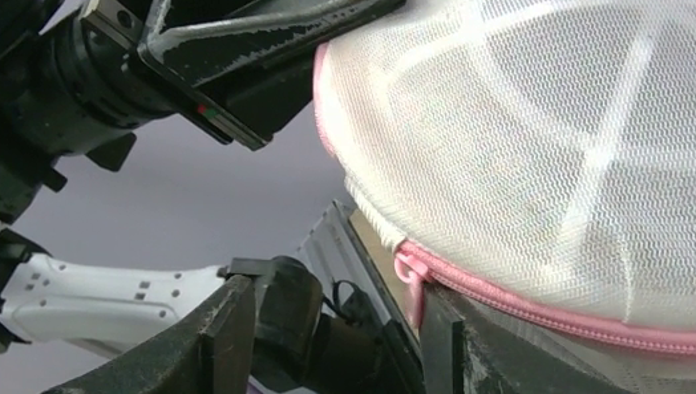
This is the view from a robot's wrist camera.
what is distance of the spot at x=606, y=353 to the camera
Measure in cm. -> 12 cm.
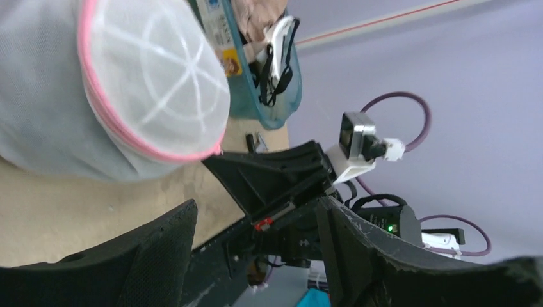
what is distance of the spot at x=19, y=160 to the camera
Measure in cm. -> 22 cm.
